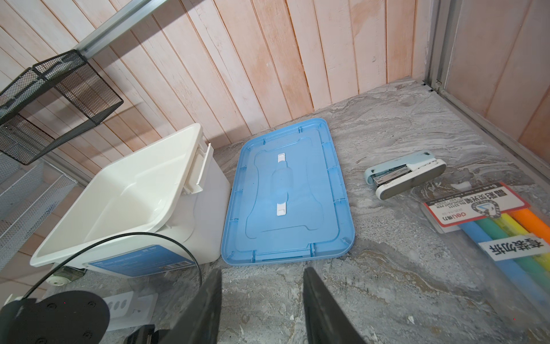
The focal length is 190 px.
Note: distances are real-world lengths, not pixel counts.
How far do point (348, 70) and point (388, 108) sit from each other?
13.3 cm

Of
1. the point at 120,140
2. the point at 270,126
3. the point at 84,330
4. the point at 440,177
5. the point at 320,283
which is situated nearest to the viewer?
the point at 320,283

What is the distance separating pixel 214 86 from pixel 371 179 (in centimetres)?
43.9

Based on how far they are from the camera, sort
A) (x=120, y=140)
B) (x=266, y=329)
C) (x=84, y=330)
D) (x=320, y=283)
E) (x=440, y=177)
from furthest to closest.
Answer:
(x=120, y=140), (x=440, y=177), (x=266, y=329), (x=84, y=330), (x=320, y=283)

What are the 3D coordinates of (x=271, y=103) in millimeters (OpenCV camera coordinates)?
(27, -175, 547)

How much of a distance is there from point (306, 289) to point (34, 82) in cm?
63.1

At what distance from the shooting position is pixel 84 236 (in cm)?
41.4

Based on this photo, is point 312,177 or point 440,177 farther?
point 312,177

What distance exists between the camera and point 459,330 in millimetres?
201

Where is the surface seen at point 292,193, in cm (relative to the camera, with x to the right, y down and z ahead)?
(6.4, 4.7, 39.5)

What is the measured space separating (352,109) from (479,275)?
1.221 ft

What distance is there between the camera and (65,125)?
2.065ft

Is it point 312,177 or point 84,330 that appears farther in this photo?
point 312,177

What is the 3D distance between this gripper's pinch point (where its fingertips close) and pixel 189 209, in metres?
0.243

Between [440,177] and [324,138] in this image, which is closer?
[440,177]

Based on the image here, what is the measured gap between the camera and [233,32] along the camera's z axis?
44.4cm

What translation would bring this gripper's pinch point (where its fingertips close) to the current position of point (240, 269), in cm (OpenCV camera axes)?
(-3.8, 12.1, 25.4)

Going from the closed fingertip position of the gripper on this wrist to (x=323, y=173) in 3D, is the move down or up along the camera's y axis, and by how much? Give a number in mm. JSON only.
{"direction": "up", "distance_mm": 40}

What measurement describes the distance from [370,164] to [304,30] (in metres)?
0.313

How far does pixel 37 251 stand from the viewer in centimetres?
35.1

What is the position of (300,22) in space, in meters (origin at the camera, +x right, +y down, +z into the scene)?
(0.086, -0.304, 0.424)

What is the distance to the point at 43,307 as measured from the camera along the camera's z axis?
157 mm

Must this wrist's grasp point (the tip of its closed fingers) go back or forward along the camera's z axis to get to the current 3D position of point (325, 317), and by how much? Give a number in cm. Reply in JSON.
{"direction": "back", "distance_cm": 3.1}

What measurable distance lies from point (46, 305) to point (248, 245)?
10.14 inches

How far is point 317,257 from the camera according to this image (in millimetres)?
289

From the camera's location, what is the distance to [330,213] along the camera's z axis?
333 mm

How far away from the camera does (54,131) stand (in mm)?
634
